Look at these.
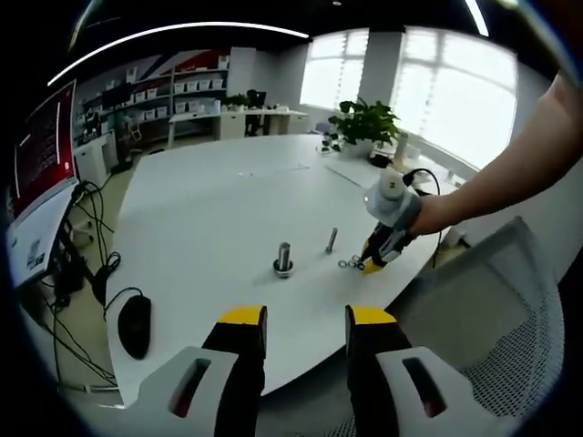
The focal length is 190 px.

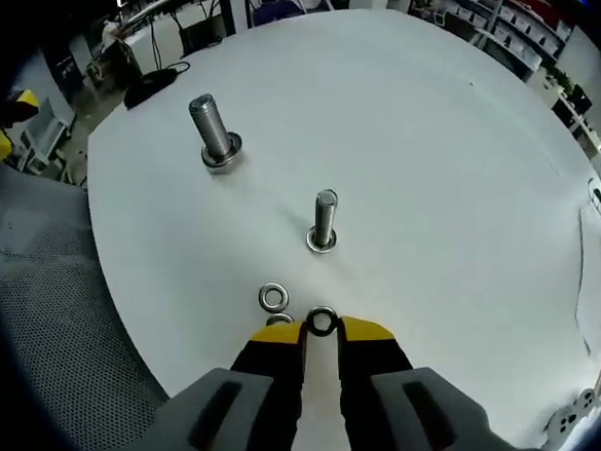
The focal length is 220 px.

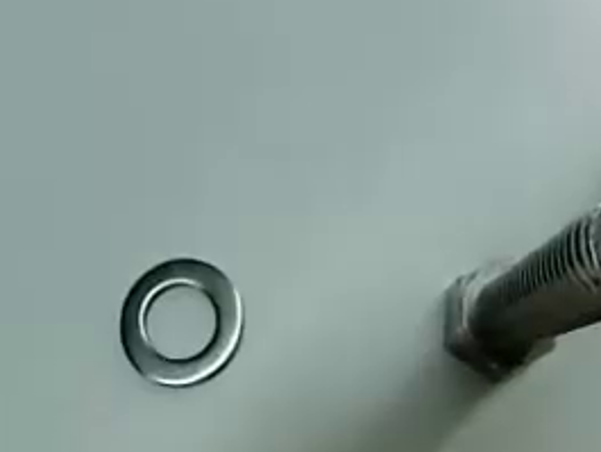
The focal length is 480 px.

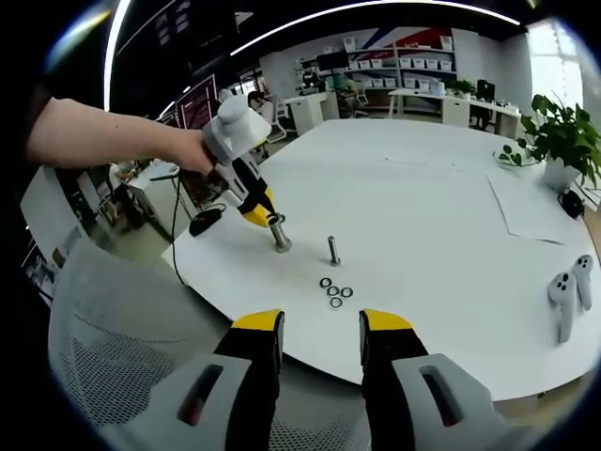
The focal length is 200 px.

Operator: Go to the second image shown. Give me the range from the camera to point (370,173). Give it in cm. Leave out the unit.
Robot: 16.5
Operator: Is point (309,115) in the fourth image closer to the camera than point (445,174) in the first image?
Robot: no
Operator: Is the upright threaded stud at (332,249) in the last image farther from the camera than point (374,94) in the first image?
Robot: no
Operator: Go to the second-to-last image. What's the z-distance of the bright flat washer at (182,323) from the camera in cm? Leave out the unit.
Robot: 13.0
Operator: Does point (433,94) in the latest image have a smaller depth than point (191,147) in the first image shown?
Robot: no
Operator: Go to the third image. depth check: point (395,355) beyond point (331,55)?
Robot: no
